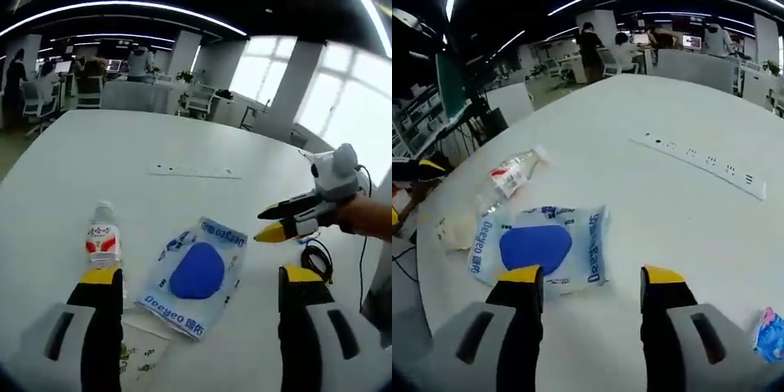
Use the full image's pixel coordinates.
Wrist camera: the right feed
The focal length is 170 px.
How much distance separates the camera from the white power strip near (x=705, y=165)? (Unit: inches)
roughly 10 in
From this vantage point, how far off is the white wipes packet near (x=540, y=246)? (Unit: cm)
roughly 21 cm
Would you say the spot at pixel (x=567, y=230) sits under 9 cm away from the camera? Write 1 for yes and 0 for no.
0
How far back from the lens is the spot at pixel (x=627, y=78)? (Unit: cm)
roughly 70 cm
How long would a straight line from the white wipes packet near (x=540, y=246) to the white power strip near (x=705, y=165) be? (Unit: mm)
roughly 294 mm
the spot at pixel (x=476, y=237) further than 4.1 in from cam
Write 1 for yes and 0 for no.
1
